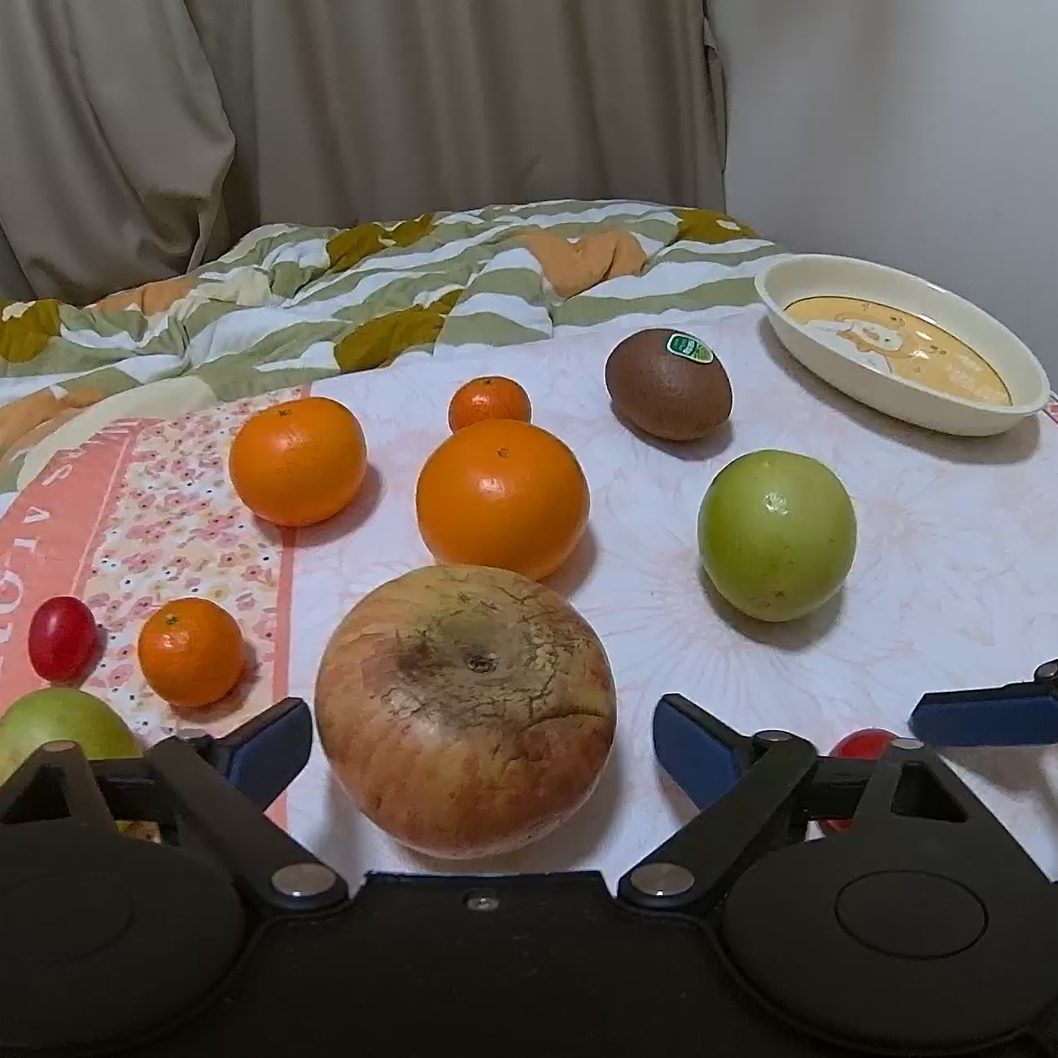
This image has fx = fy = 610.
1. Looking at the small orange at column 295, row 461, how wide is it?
The small orange at column 295, row 461: about 56 mm.
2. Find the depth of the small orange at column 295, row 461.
It's roughly 220 mm from the lens.
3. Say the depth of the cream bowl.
Approximately 335 mm.
